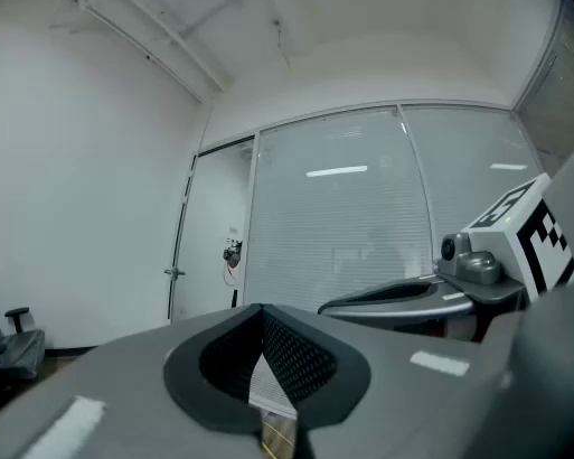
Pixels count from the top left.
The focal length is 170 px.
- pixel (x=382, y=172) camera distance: 37.7 inches
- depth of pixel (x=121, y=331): 37.0 inches
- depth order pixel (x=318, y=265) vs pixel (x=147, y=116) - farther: Pixel (x=147, y=116)
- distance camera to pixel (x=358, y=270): 35.7 inches
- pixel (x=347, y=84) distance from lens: 44.8 inches
